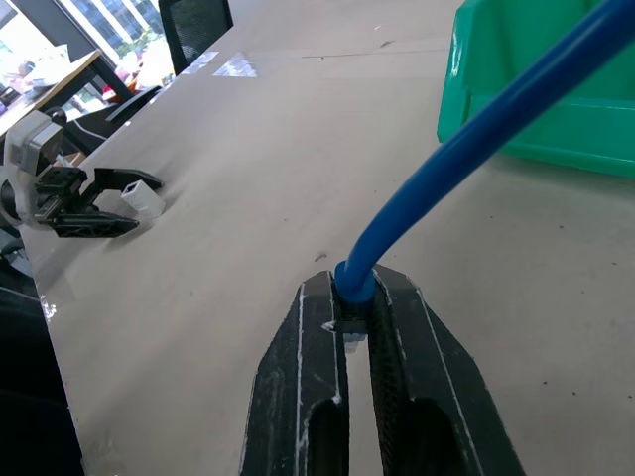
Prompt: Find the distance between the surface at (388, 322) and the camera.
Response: Approximately 2.8 inches

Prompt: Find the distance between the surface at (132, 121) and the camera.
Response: Approximately 25.2 inches

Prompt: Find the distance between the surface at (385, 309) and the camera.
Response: Approximately 3.0 inches

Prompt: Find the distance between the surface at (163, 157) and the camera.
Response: Approximately 18.1 inches

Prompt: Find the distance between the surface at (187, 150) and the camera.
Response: Approximately 17.2 inches

